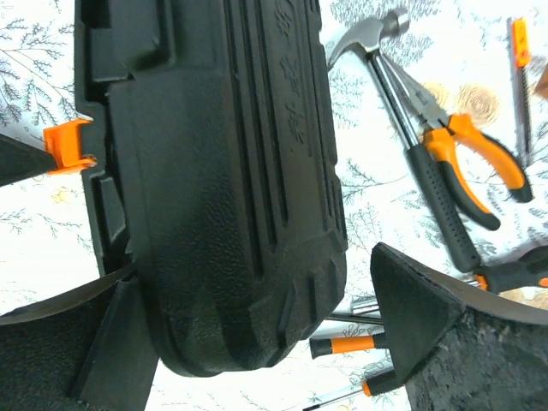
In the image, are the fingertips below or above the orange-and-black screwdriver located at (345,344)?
above
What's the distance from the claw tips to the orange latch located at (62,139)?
0.198 m
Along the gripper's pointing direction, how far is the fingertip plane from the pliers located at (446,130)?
0.130 m
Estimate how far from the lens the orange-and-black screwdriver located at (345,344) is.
0.253 m
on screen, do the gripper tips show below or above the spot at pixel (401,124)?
below
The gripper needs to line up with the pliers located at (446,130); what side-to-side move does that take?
right by 0.131 m
